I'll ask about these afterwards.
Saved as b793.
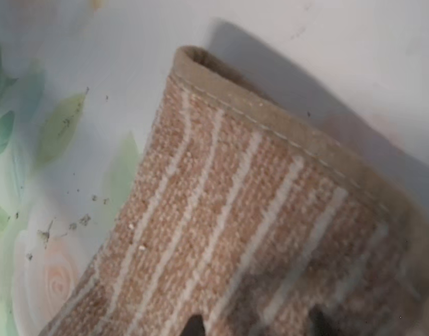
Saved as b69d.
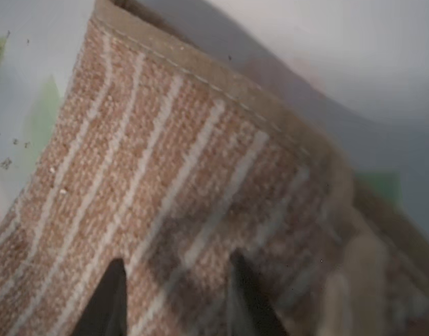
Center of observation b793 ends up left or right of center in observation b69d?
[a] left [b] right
a
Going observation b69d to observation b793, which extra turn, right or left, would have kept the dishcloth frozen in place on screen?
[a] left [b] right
b
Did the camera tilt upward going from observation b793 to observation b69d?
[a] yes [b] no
b
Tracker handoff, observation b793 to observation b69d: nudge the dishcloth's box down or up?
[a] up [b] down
a
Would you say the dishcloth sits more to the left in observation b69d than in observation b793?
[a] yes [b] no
a
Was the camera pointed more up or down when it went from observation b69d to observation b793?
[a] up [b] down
a
